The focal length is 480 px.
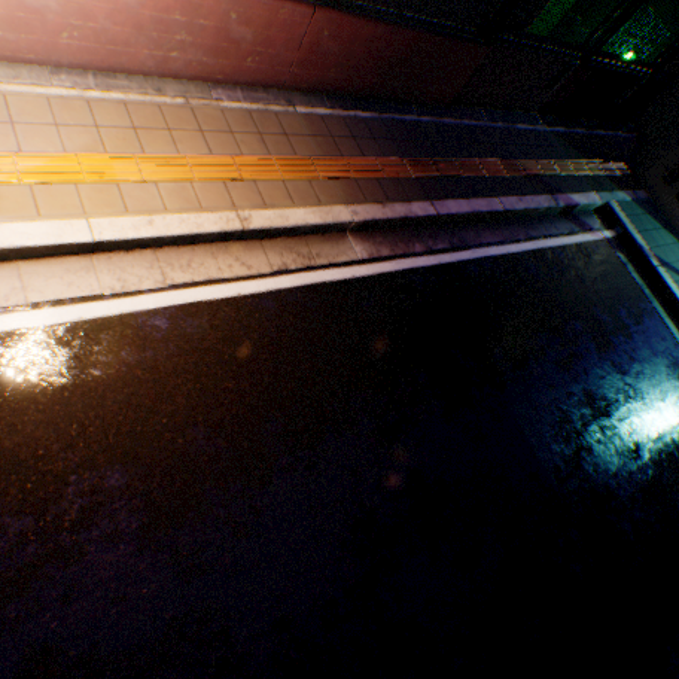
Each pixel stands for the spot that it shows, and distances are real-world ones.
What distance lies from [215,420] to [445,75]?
595 cm

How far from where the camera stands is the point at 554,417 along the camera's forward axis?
5773mm

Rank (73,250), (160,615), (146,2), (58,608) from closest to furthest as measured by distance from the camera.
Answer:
(58,608), (160,615), (73,250), (146,2)

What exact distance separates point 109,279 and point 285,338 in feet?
5.31

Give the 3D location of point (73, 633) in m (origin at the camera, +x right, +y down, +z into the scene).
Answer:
(-1.62, 1.78, 2.73)

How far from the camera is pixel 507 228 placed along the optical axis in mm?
7224

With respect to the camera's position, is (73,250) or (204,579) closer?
(204,579)

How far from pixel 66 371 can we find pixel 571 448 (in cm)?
528

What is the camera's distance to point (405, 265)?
579 cm

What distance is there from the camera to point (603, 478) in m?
5.68

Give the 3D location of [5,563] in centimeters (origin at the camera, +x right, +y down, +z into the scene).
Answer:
(-204, 137, 272)

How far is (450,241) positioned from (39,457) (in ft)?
17.2

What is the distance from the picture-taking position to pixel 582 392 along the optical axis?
625cm

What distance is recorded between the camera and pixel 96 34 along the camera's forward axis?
4.26m

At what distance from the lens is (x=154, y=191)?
4.28 metres

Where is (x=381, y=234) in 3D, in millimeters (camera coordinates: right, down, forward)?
(484, -1259, 5823)

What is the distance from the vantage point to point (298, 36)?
527 centimetres

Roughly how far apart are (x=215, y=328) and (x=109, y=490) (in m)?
1.59

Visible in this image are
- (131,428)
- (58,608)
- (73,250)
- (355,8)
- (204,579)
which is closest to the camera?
(58,608)

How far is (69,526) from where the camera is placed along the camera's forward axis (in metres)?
2.97

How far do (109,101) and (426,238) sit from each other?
12.7 feet

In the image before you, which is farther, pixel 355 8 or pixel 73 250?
pixel 355 8

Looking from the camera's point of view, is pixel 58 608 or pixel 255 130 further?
pixel 255 130
